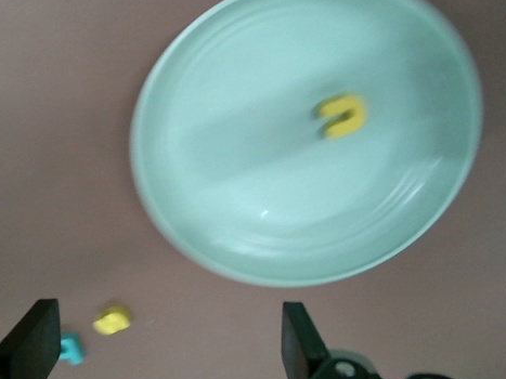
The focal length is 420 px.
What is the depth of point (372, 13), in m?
0.221
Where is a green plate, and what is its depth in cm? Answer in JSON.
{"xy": [272, 203], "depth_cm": 28.4}
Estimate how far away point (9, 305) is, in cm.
34.5
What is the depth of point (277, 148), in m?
0.265
